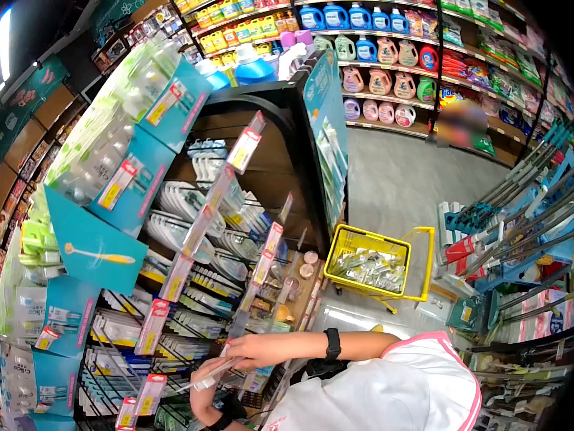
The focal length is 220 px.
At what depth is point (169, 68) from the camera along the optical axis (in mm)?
365

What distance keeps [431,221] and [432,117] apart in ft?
3.905

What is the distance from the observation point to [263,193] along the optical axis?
41.55 inches

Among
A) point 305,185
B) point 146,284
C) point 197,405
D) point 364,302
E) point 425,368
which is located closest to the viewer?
point 425,368

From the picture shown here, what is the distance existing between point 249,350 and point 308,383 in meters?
0.136

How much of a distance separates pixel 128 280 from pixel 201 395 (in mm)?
273

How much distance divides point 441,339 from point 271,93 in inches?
25.54

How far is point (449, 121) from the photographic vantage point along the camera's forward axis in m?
1.852

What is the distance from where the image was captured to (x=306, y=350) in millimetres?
331

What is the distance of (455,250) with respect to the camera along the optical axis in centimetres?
124.2

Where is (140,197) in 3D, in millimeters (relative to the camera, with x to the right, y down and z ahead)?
(-300, -43, 384)

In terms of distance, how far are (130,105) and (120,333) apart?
53.8cm

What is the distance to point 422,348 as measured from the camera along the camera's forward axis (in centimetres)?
25.2

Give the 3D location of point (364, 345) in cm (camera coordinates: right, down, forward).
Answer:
(14.8, 23.3, 33.6)

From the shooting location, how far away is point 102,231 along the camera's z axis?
10.66 inches

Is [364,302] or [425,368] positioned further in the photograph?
[364,302]

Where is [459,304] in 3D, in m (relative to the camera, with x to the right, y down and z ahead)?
(1.366, 0.648, 1.224)

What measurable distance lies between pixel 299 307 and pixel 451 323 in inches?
48.55

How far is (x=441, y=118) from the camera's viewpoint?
185.4 cm

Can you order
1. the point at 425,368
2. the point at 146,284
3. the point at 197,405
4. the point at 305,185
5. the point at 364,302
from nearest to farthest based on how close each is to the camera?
the point at 425,368
the point at 197,405
the point at 146,284
the point at 305,185
the point at 364,302

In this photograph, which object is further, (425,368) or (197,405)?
(197,405)

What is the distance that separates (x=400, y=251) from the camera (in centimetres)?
111.1
